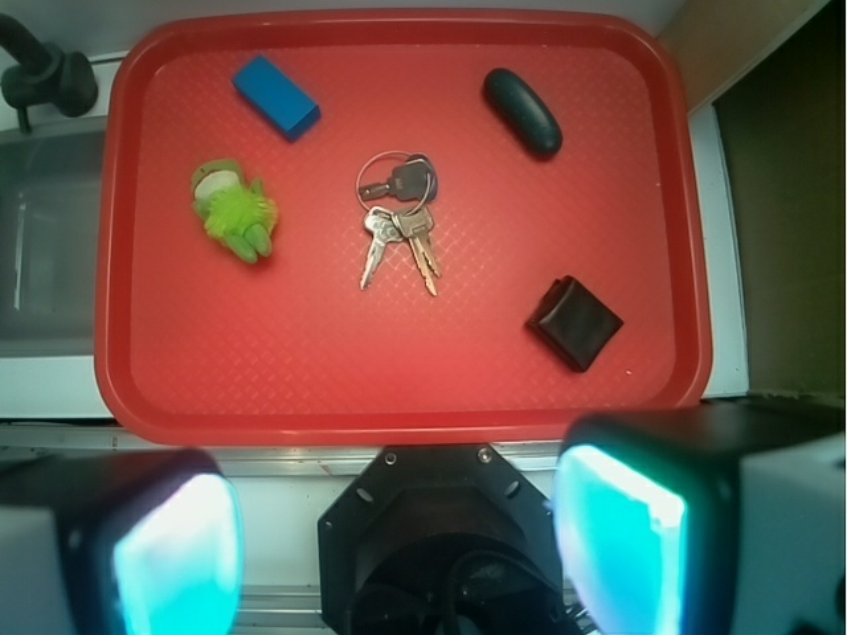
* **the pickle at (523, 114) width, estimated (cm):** 2.7
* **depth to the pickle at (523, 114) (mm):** 298
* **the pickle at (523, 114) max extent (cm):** 7.2
